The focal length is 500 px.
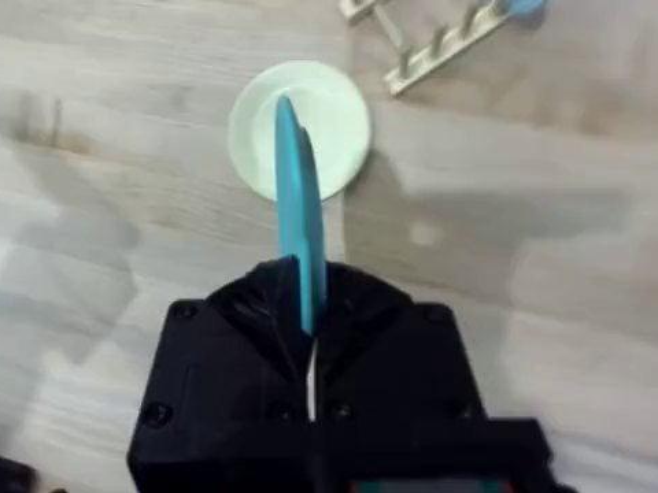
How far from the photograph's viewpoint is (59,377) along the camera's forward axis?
44.2 centimetres

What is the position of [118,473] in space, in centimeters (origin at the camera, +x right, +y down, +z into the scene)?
(-18.6, 20.0, 43.7)

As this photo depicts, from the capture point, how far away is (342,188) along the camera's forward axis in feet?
1.304

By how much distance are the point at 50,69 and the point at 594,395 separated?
0.527 meters

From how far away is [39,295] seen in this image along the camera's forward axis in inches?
17.40

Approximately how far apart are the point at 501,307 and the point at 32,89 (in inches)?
17.46

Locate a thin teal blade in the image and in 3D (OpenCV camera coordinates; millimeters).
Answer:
(299, 206), at (-10, -14, 170)

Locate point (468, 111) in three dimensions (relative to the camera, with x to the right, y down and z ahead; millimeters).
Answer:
(107, -105, 392)

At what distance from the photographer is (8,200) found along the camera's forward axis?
44.3 centimetres

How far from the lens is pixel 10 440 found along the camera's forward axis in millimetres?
449

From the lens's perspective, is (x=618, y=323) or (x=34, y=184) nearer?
(x=618, y=323)

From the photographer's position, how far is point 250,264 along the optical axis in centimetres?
41.7

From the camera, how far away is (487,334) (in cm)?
39.8

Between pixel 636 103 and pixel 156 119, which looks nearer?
pixel 636 103

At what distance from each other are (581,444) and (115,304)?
1.295 feet

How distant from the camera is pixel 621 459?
0.391m

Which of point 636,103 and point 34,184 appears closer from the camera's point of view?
point 636,103
